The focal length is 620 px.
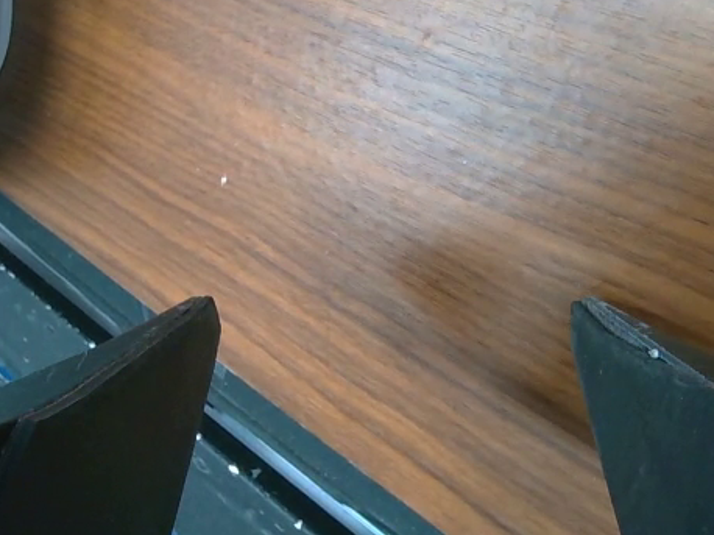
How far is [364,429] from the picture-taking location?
20.4 centimetres

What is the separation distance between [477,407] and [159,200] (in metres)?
0.140

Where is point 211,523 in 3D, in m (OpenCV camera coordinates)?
(-0.060, 0.106, 0.263)

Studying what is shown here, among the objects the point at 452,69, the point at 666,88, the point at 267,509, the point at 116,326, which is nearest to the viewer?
the point at 666,88

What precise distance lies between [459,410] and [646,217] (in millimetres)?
78

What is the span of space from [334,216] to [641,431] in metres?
0.109

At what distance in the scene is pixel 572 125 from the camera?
5.47 inches

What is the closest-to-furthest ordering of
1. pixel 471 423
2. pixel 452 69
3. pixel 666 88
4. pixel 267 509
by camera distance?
pixel 666 88 < pixel 452 69 < pixel 471 423 < pixel 267 509

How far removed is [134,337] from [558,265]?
9.8 centimetres

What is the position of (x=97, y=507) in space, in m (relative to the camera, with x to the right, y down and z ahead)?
(-0.039, 0.036, 0.096)

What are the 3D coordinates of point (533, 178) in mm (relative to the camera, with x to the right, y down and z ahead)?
(44, -22, 148)

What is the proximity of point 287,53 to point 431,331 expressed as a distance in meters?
0.092

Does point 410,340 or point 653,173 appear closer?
point 653,173

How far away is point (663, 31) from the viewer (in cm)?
12.3

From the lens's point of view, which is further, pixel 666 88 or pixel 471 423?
pixel 471 423

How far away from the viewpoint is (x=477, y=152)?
0.155 metres

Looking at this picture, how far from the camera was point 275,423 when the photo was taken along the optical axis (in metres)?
0.232

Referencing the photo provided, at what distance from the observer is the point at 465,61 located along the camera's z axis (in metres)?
0.150

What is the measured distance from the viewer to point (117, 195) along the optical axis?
249 mm

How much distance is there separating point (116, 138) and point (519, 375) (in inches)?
6.89

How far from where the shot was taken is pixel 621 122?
0.133 metres

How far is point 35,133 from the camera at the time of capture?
0.892ft

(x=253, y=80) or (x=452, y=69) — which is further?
(x=253, y=80)
